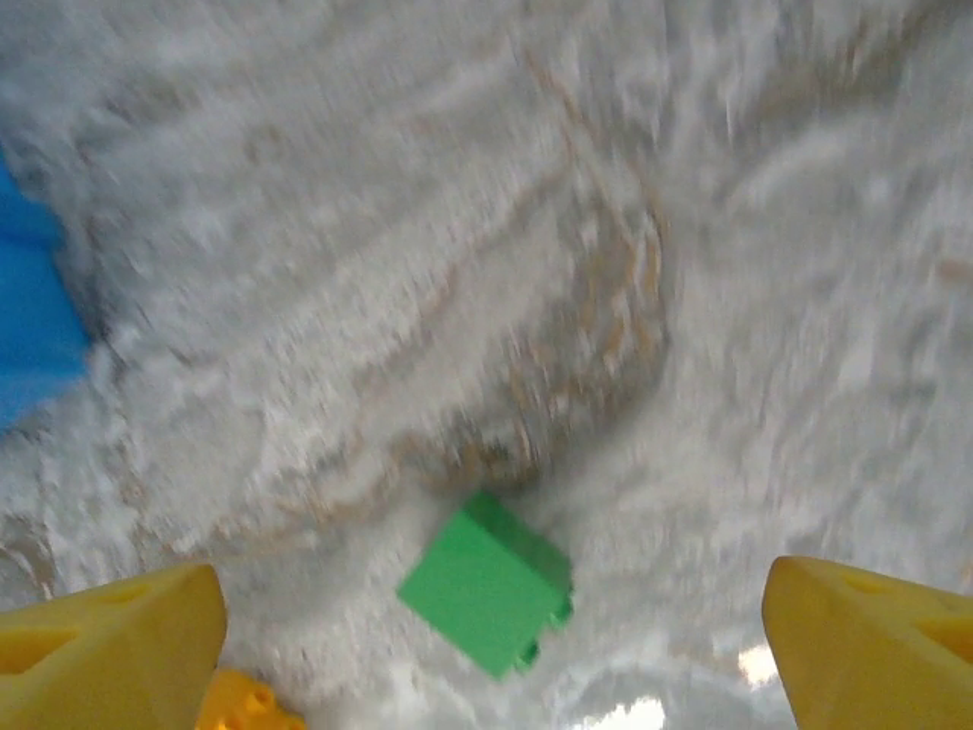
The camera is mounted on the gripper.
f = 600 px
With x increasing rightward in the image, would sorting the list [the orange brick at pixel column 244, row 703, the green brick at pixel column 487, row 580] by ascending x leave it unchanged?
1. yes
2. no
1. yes

Imagine looking back at the camera from the far side of the scene. Would the green brick at pixel column 487, row 580 be on your left or right compared to the orange brick at pixel column 244, row 703?
1. left
2. right
1. left

